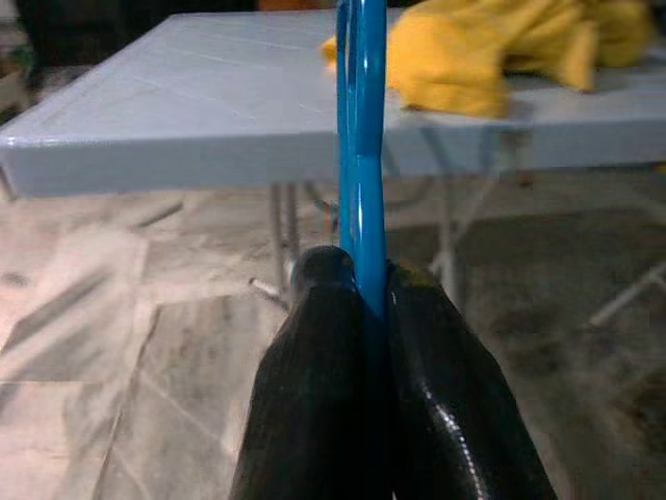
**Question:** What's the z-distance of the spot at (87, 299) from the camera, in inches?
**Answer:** about 48.5 in

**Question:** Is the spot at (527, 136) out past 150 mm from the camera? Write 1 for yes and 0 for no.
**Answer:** 1

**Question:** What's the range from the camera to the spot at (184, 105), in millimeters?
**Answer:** about 357 mm

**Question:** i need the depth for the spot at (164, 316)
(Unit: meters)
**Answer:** about 1.173 m

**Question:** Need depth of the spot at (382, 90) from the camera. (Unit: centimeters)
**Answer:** about 8.5 cm

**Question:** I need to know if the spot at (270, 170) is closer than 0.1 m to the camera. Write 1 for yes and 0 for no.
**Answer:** 0

